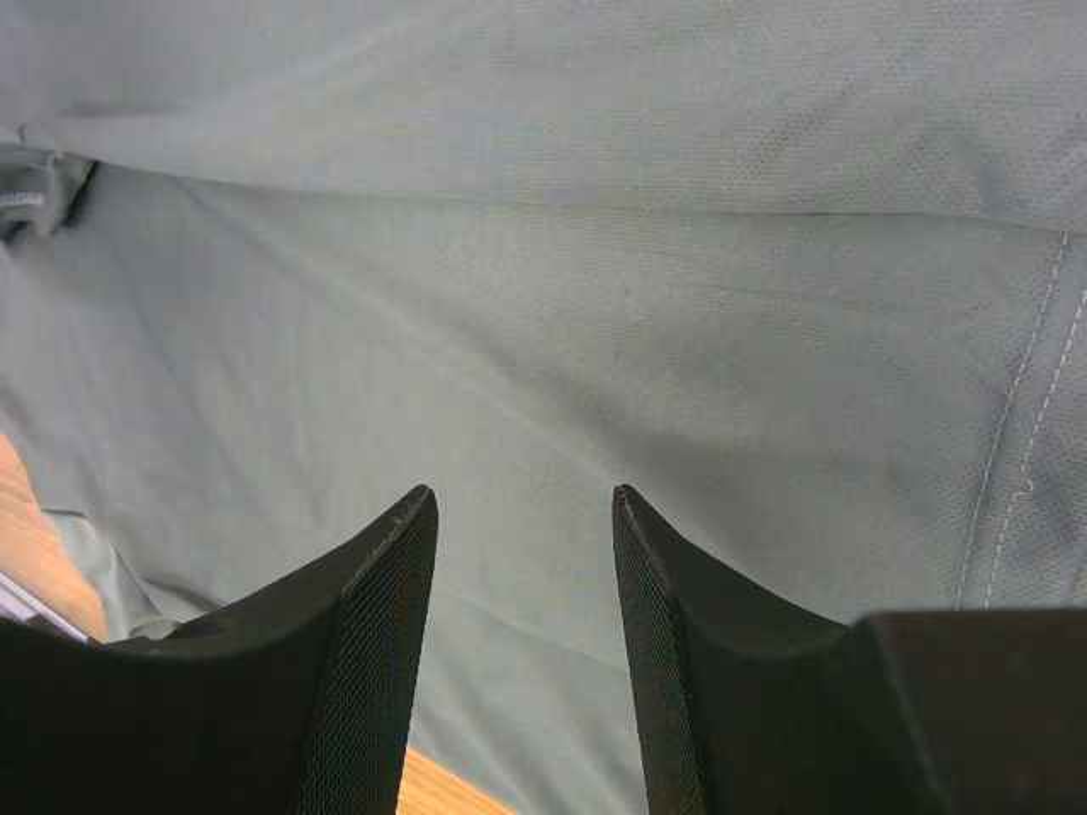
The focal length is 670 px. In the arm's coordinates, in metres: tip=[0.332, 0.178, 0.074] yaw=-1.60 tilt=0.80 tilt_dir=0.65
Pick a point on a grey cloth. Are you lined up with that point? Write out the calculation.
Grey cloth: at (799, 318)
Where the gripper would land if lowered straight down: (636, 431)
Gap right in the picture ≈ 0.044 m
Gap up in the picture ≈ 0.036 m
Picture right, in the arm's axes = (cos(yaw), sin(yaw)) = (cos(-1.60), sin(-1.60)) = (-0.029, -1.000)
Picture up, in the arm's axes = (-sin(yaw), cos(yaw)) = (1.000, -0.029)
Move = gap right × picture right + gap up × picture up = 0.044 × (-0.029, -1.000) + 0.036 × (1.000, -0.029) = (0.035, -0.045) m
Target = tip + move = (0.332, 0.178) + (0.035, -0.045) = (0.367, 0.133) m
Length of the move = √(0.035² + (-0.045)²) = 0.057 m
Lined up (within 0.02 m)? 0.057 ≥ 0.02, so no
